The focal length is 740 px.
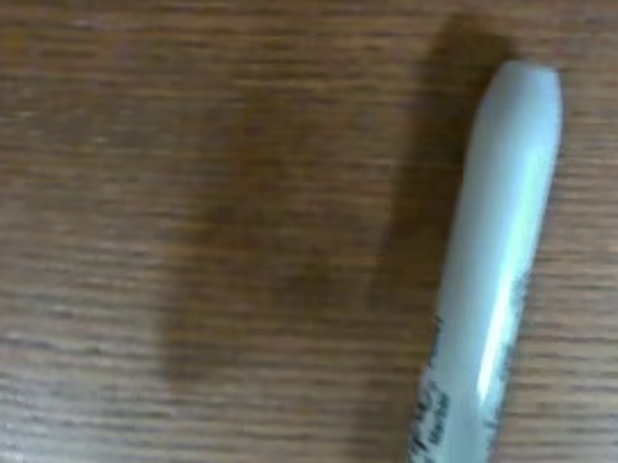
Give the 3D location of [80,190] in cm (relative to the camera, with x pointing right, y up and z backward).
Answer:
(-3.2, 0.6, -10.5)

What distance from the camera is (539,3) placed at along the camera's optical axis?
9.7 centimetres

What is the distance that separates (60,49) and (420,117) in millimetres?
49

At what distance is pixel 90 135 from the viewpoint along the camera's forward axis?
103 mm

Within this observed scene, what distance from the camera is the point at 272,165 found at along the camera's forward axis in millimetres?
103

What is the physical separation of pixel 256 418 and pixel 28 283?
1.56 inches

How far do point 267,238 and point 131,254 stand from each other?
2.0 cm

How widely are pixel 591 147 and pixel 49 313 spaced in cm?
8.1

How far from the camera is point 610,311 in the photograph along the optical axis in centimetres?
10.6

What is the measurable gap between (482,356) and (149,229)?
50 millimetres

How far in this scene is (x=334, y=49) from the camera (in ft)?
0.325

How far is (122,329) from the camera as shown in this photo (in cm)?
11.0

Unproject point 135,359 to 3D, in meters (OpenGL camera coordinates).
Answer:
(-0.026, -0.019, -0.112)

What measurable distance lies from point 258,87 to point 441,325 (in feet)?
0.131

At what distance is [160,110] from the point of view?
102 mm

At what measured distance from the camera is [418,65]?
0.099 m

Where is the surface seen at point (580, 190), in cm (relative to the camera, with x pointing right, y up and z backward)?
(3.7, 0.6, -10.2)

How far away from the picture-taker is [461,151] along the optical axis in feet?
0.333
